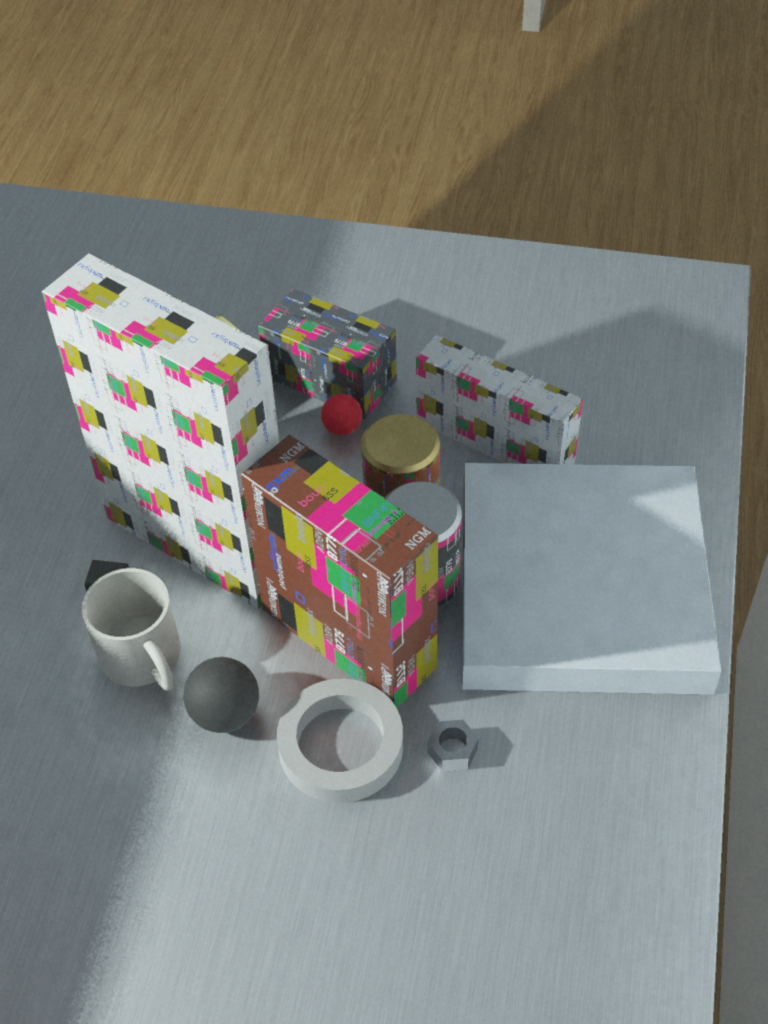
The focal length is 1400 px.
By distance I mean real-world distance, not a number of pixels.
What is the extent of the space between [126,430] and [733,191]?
202.5cm

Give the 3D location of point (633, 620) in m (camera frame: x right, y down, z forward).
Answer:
(0.225, 0.098, 1.263)

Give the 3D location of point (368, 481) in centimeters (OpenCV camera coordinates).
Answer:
(-1.5, -2.9, 132.6)

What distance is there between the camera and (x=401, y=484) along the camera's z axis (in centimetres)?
130.4

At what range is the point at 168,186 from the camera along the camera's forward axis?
2975 millimetres

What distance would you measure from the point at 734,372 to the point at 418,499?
1.453ft

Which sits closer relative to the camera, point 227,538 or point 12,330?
point 227,538

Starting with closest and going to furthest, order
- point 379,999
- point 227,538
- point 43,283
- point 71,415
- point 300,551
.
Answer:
1. point 379,999
2. point 300,551
3. point 227,538
4. point 71,415
5. point 43,283

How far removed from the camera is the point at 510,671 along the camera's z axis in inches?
48.88

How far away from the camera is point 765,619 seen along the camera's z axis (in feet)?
6.42

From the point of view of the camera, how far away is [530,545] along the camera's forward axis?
1.32 m

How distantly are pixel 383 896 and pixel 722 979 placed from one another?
925mm

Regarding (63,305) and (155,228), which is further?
(155,228)

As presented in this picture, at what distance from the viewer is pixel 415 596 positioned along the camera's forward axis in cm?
115.6

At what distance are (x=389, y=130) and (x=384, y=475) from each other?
1.95m

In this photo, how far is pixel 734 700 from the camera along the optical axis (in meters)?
2.17

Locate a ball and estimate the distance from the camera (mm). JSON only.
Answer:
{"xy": [221, 694], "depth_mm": 1200}

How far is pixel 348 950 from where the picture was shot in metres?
1.12
